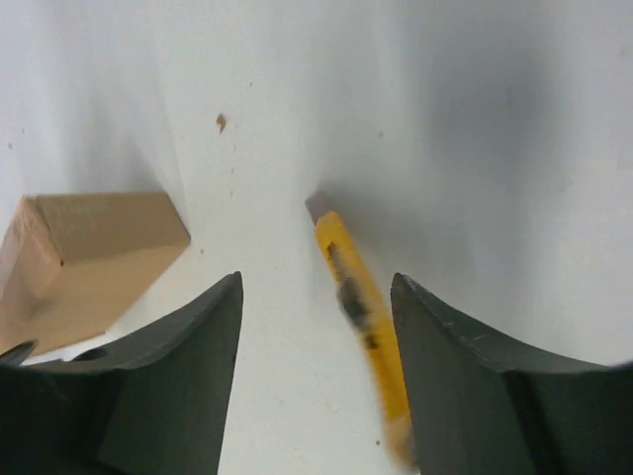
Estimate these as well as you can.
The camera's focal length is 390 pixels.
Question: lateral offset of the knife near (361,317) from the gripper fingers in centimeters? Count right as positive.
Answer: 2.5

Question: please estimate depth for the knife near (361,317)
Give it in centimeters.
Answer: 20.4

